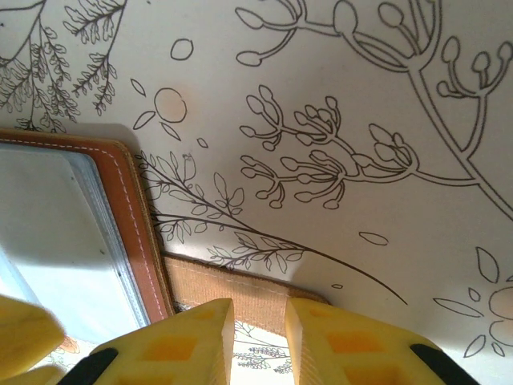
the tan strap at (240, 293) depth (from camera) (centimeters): 10
